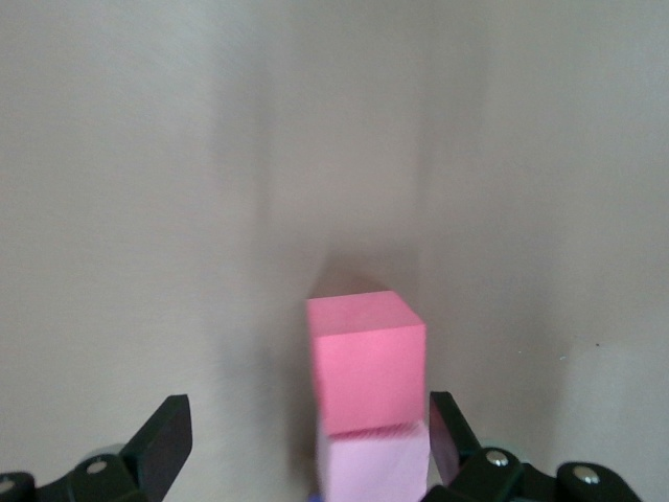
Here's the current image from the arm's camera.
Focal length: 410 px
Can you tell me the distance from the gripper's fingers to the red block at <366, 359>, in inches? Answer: Close to 2.1 in.
